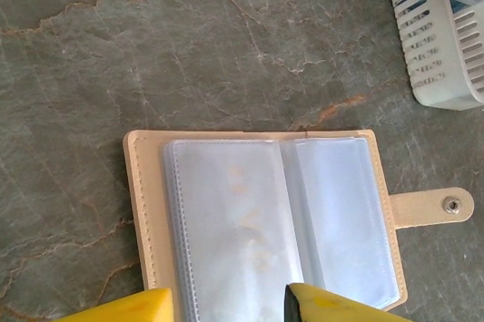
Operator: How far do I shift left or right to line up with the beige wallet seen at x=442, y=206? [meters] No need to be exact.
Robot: right 0.13 m
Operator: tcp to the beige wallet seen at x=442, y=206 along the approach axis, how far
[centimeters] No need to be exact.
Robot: 12 cm
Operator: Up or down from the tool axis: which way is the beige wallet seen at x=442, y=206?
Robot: down
